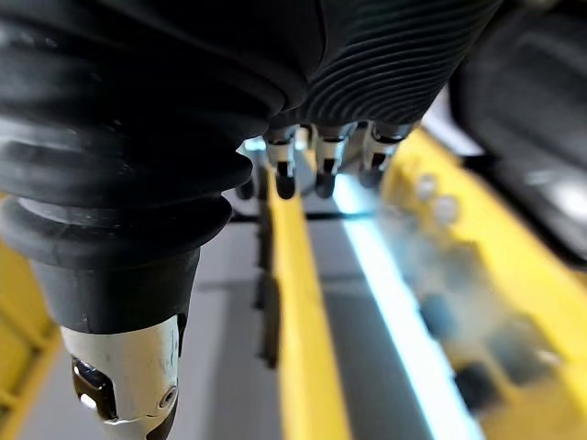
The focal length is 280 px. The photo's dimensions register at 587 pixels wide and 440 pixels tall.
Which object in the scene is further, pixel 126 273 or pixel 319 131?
pixel 319 131

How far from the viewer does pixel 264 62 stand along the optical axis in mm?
57

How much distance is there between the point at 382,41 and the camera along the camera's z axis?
0.238 ft

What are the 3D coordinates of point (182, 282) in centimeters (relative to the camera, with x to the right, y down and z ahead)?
(-3.0, 1.5, 8.1)

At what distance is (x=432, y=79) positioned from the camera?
3.46 inches

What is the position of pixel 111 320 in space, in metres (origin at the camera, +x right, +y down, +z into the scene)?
(-0.046, 0.023, 0.072)

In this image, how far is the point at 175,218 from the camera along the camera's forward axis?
65 millimetres

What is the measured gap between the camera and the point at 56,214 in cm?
5.7

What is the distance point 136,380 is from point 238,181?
6.9cm

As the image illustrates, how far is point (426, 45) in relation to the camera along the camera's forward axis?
0.08 metres

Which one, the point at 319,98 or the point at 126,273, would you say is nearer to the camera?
the point at 126,273

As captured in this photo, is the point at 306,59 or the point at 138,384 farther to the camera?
the point at 138,384

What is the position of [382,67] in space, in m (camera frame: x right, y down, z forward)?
(0.028, -0.049, 0.082)

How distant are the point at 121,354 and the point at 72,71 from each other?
0.233 feet

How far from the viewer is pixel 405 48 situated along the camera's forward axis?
0.250 feet

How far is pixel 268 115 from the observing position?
71 millimetres

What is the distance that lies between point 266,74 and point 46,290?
0.242ft

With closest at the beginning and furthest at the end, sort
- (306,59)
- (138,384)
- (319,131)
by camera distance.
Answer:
1. (306,59)
2. (138,384)
3. (319,131)

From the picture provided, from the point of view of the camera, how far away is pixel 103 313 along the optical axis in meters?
0.07

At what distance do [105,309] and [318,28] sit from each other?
0.268ft

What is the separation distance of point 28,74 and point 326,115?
0.09 metres

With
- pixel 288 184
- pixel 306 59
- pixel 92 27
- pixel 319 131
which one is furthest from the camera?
pixel 288 184

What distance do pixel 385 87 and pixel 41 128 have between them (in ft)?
0.29
